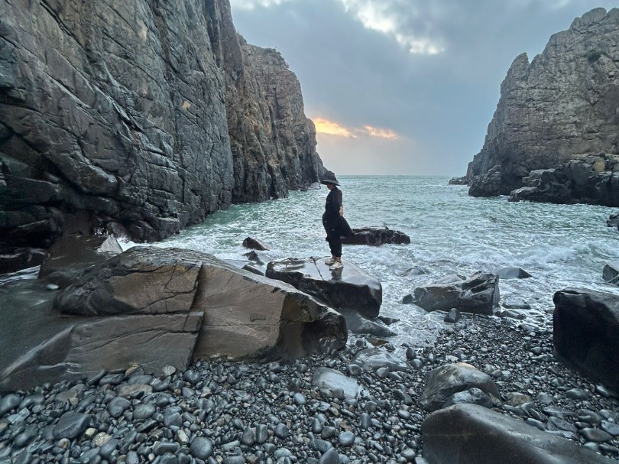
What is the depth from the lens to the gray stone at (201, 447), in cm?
267.6
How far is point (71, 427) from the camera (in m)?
2.795
